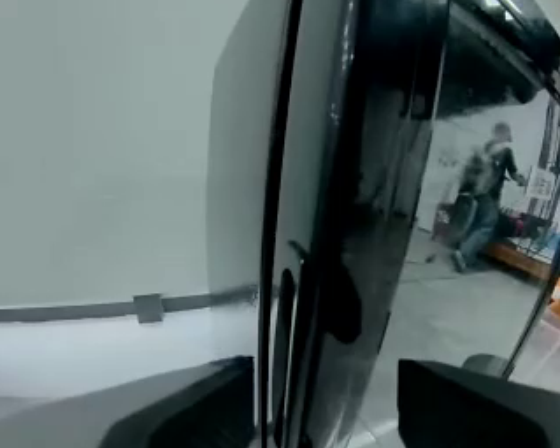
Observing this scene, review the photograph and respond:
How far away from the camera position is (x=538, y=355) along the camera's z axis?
0.806m

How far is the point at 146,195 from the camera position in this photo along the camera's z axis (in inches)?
24.75

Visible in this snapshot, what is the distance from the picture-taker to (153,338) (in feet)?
2.219

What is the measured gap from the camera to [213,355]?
64.1cm

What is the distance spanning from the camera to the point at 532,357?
0.812 meters

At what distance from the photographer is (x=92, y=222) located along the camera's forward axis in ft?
1.971

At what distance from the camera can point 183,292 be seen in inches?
30.20

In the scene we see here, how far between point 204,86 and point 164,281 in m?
0.520

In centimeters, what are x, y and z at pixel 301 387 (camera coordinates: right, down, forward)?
(0.5, 5.2, 7.6)

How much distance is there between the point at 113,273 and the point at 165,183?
11.26 inches

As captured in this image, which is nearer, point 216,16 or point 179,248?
point 216,16

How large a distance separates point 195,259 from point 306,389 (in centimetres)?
70.8

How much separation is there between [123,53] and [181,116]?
0.625 feet

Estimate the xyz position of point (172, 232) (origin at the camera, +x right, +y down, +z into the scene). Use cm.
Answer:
(-28.2, 2.1, 68.9)

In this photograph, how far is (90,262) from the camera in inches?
24.96

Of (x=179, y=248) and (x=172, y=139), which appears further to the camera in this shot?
(x=179, y=248)

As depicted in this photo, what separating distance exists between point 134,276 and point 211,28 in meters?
0.645

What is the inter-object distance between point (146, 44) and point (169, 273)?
566mm

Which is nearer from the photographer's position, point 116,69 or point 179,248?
point 116,69

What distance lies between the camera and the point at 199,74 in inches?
22.19

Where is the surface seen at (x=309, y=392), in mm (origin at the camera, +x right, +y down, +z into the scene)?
(8, 54, 76)
